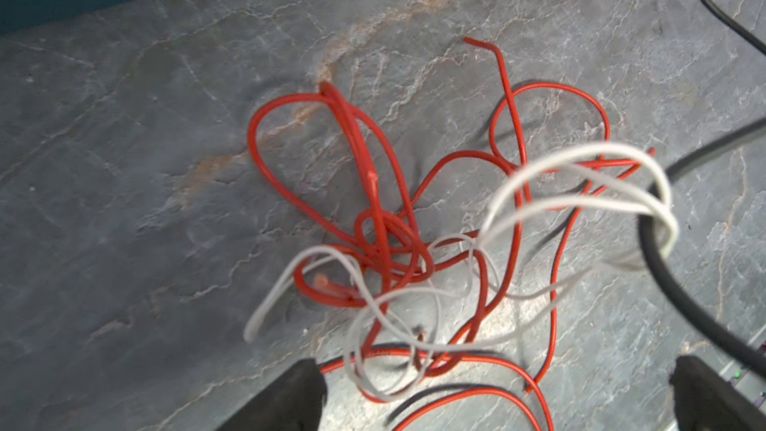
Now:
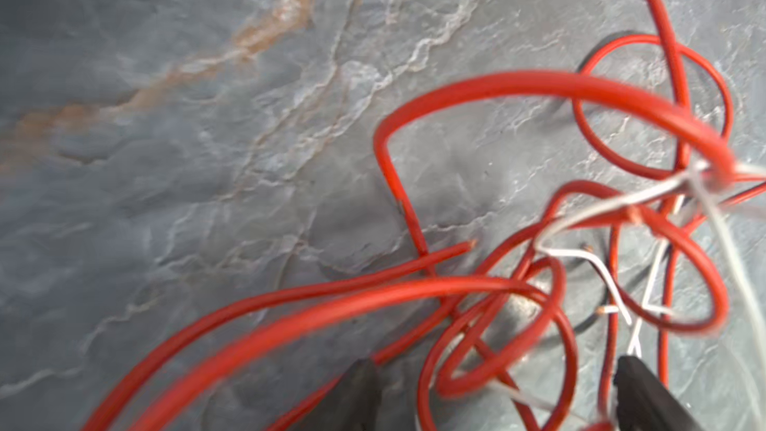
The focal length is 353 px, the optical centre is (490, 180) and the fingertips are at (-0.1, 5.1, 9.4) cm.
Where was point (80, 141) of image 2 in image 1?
[224, 173]
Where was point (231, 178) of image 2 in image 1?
[294, 187]
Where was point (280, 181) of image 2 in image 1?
[320, 187]
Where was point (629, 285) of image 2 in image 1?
[540, 243]
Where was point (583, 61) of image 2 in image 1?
[498, 103]
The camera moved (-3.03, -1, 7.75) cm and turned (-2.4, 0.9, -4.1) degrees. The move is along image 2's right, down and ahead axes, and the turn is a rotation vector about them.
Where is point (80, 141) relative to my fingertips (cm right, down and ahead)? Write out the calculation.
Match in image 1: (224, 173)
Lens distortion: small
Without the rotation = (224, 173) rotated by (2.4, -0.9, 4.1) degrees = (216, 139)
Shift in x = 216 - 80 = 136 px
Pixels from centre = 216 - 490 = -274 px
Depth = (focal length * move right - pixels from centre * move ahead) / shift = (353 * (-3.03) - (-274) * 7.75) / 136 = (-1069.59 - (-2123.5)) / 136 = 1053.91 / 136 = 7.7 cm
Right of the camera = (x - centre x) * depth / focal length = (80 - 490) * 7.7 / 353 = -8.9 cm
Down from the camera = (y - centre y) * depth / focal length = (141 - 180) * 7.7 / 353 = -0.9 cm
Offset = (right, down, depth) - fingertips = (-8.9, -0.9, 7.7) - (-0.1, 5.1, 9.4) = (-8.8, -6.0, -1.7) cm
Between the fingers? no
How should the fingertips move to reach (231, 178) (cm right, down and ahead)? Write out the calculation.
Match in image 1: (294, 187)
Lens distortion: small
Without the rotation = (294, 187) rotated by (2.4, -0.9, 4.1) degrees = (287, 158)
Shift in x = 287 - 231 = 56 px
Pixels from centre = 287 - 490 = -203 px
Depth = (focal length * move right - pixels from centre * move ahead) / shift = (353 * (-3.03) - (-203) * 7.75) / 56 = (-1069.59 - (-1573.25)) / 56 = 503.66 / 56 = 9.0 cm
Right of the camera = (x - centre x) * depth / focal length = (231 - 490) * 9.0 / 353 = -6.6 cm
Down from the camera = (y - centre y) * depth / focal length = (178 - 180) * 9.0 / 353 = -0.1 cm
Offset = (right, down, depth) - fingertips = (-6.6, -0.1, 9.0) - (-0.1, 5.1, 9.4) = (-6.5, -5.2, -0.4) cm
Between the fingers? no
